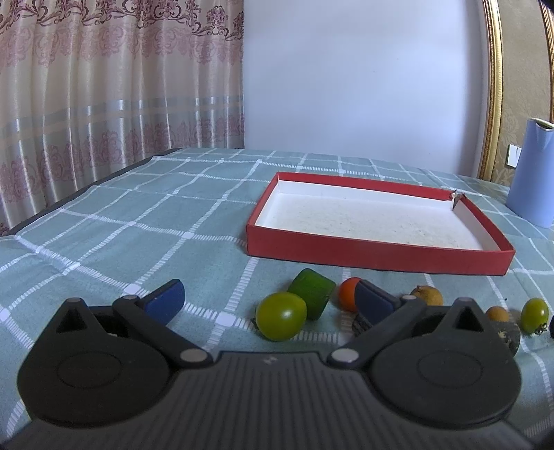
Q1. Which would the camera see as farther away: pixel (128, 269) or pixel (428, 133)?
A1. pixel (428, 133)

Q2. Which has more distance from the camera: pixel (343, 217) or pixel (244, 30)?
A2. pixel (244, 30)

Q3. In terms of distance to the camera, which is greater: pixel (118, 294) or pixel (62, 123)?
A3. pixel (62, 123)

